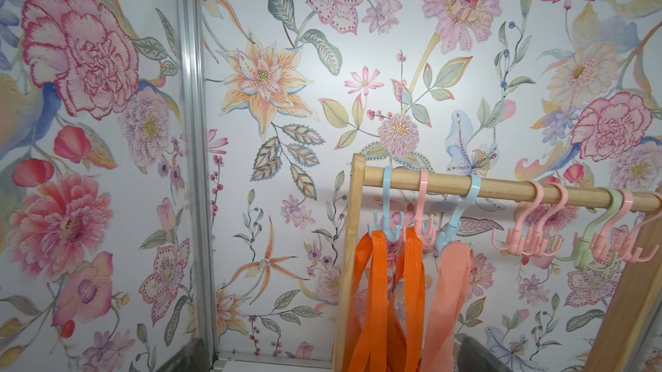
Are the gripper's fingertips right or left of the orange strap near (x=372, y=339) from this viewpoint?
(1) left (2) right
1
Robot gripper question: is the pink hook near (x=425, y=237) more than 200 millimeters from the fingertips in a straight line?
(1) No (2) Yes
2
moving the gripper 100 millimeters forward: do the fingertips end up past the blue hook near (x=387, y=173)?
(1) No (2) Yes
1
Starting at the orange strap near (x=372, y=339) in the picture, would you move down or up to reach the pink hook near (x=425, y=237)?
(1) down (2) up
2
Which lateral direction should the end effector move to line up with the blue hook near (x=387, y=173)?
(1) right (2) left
1
